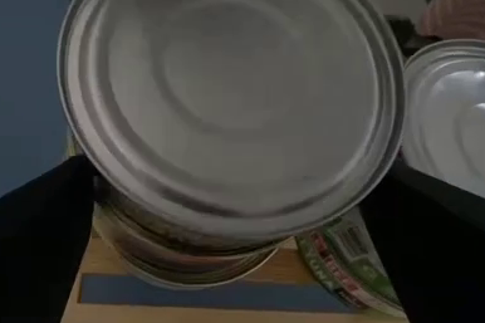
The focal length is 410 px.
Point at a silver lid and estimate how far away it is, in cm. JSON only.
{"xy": [230, 69], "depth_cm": 9.4}
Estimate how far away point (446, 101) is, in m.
0.135
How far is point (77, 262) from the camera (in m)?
0.095
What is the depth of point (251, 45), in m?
0.098
